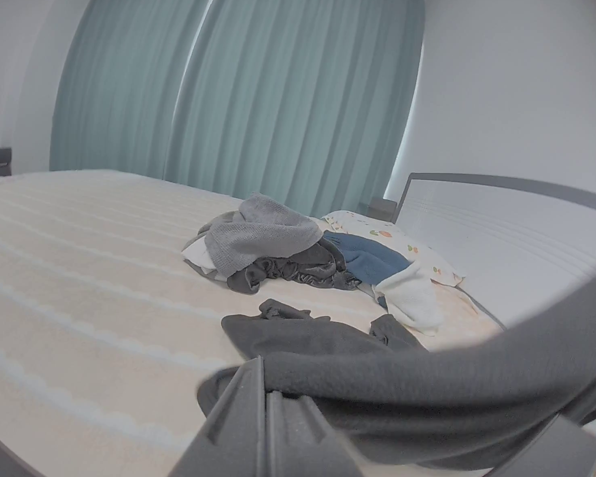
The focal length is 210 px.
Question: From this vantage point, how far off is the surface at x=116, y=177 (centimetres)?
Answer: 86.3 cm

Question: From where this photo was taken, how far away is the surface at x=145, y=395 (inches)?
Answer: 4.3 in

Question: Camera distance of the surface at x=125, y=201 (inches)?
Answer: 20.7 in

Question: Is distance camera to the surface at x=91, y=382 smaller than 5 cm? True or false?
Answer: false

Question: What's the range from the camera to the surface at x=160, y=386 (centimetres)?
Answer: 12.3 cm

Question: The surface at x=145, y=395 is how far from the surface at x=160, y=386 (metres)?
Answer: 0.015 m

